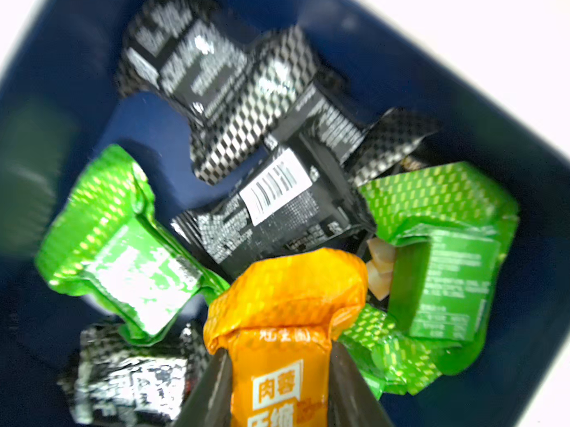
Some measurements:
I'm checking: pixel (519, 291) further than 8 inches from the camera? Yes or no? no
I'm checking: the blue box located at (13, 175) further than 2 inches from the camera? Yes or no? yes
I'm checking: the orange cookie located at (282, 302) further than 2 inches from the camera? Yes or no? yes
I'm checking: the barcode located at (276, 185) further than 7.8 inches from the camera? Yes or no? no
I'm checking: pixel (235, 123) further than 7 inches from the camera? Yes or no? no
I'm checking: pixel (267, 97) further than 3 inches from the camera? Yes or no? yes
